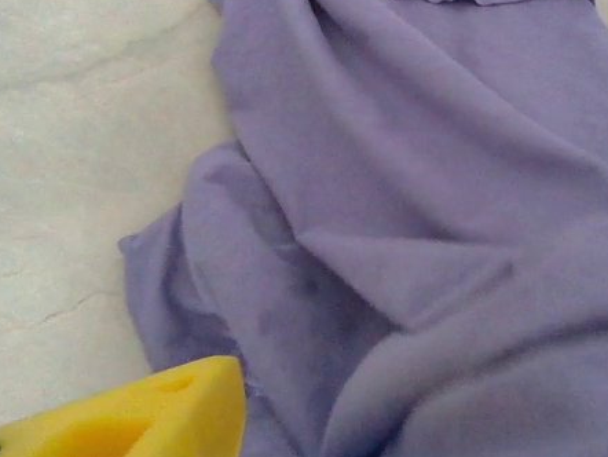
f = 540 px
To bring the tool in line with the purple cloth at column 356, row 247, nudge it left.
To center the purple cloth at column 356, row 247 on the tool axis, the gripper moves 1.0 centimetres to the left and 6.1 centimetres down.
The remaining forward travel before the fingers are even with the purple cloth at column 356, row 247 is 13.8 centimetres.
